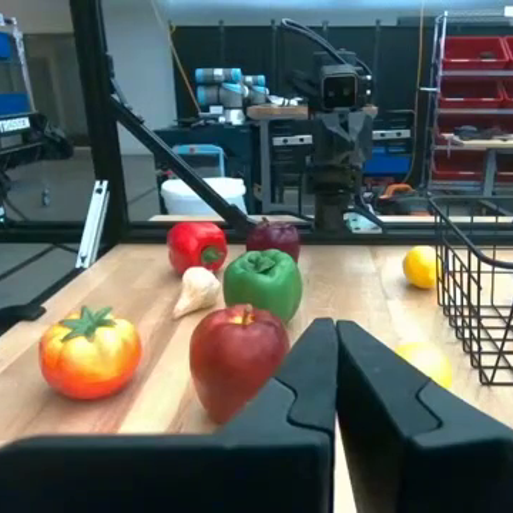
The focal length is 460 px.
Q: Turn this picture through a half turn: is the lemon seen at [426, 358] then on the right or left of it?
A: left
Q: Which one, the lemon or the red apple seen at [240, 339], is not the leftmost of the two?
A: the lemon
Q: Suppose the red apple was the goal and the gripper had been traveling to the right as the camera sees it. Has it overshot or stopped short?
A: overshot
